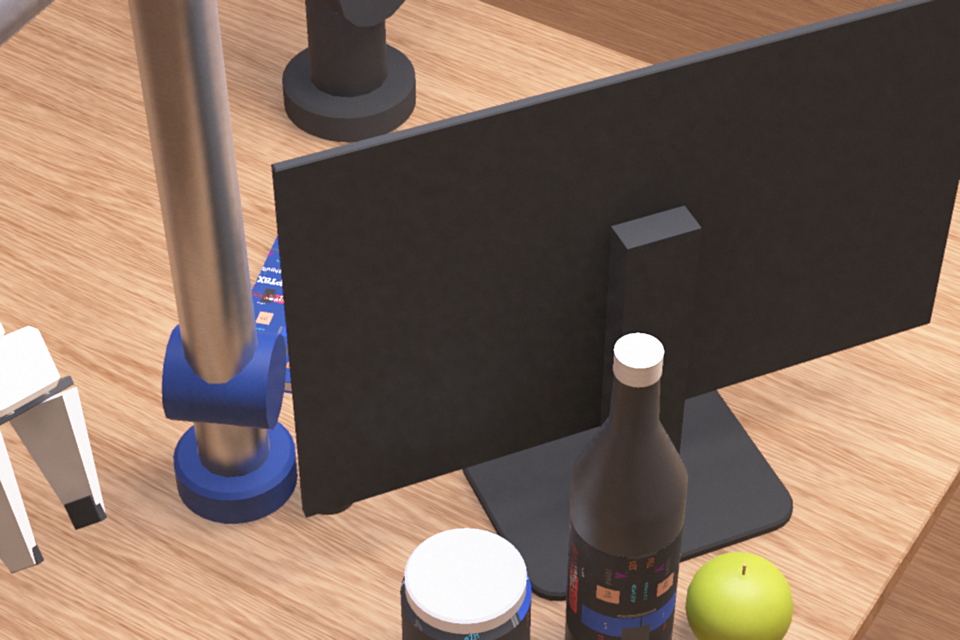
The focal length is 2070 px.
**Question:** Which sits closer to the camera, the spot at (250, 501) or the bottle at pixel (627, 511), in this frame?
**Answer:** the bottle at pixel (627, 511)

**Question:** What's the length of the vector from the jar at pixel (465, 589) to the monitor at pixel (603, 238)?
**Answer:** 25 centimetres

**Question:** How far from the spot at (952, 71) is the bottle at pixel (627, 511)?
**Answer:** 39 centimetres

